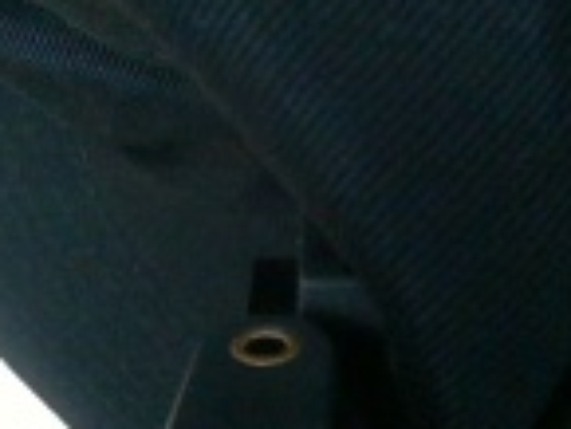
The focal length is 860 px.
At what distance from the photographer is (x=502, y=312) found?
0.082m

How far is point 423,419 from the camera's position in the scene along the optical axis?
85 millimetres

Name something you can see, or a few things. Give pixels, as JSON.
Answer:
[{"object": "hat", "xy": [364, 61]}]

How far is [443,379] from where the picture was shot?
83 mm

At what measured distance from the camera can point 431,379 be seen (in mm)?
83

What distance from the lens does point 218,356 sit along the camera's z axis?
0.256 feet

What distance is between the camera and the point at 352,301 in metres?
0.087
